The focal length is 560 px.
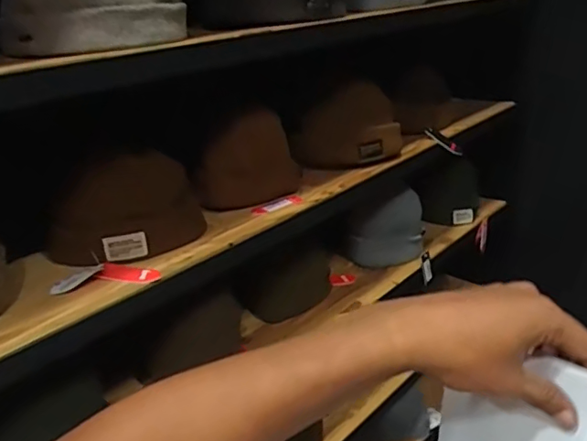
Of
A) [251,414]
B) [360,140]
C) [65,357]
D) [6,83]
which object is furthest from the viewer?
[360,140]

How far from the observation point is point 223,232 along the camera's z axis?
67.8 cm

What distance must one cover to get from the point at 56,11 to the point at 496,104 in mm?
870

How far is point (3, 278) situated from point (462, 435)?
0.442 metres

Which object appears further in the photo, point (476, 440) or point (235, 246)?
point (235, 246)

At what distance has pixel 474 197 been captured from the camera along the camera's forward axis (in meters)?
1.127

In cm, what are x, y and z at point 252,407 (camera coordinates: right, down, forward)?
(-2.4, 11.2, 33.8)

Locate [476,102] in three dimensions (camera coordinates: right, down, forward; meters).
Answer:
(0.354, -0.229, 1.090)

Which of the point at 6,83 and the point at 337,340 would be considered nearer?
the point at 337,340

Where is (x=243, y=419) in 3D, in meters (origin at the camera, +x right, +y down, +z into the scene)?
(-0.030, 0.118, 0.336)

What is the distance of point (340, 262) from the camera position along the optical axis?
1030 mm

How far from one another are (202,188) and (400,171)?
433mm

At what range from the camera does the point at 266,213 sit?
716 millimetres

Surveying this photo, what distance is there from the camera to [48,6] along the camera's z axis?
1.641 ft

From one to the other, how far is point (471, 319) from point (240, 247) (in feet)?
1.202

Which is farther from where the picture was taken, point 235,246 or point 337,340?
point 235,246

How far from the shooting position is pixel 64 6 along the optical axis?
19.76 inches

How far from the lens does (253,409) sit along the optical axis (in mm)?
338

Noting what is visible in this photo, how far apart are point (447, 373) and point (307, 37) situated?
21.54 inches

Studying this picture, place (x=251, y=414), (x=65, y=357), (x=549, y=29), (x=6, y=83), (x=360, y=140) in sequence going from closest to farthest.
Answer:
(x=251, y=414) → (x=6, y=83) → (x=65, y=357) → (x=360, y=140) → (x=549, y=29)

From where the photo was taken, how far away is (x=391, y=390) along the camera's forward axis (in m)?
1.036

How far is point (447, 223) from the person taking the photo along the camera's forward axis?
1127 millimetres

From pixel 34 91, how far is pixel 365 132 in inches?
20.16
